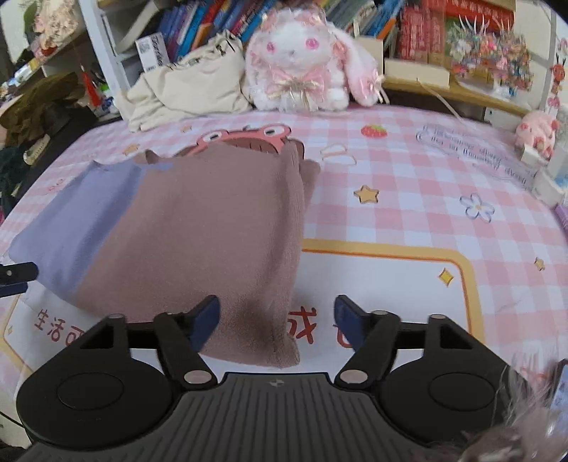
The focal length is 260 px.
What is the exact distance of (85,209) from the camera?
0.889ft

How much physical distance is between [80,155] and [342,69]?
1.889ft

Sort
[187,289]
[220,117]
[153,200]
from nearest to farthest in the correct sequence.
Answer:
[187,289] < [153,200] < [220,117]

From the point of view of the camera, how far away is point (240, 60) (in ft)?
1.339

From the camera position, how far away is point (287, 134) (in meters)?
0.350

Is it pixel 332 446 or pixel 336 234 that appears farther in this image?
pixel 336 234

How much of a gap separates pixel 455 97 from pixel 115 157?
2.068 feet

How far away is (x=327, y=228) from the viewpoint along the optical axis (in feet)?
0.756

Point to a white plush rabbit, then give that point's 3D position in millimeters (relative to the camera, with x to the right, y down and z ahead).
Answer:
(302, 60), at (40, -254, 321)

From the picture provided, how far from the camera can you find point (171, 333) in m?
0.076

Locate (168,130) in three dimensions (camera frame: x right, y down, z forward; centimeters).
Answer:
(-19.5, -19.7, 43.5)

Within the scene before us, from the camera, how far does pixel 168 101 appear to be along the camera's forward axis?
450 millimetres

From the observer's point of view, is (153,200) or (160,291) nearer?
(160,291)

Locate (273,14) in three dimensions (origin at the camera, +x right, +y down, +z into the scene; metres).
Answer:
(-0.001, -0.334, 0.296)

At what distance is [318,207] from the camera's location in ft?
0.816

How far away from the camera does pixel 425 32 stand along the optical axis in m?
0.316

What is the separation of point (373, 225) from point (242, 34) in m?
0.474

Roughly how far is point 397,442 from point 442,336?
0.053 meters
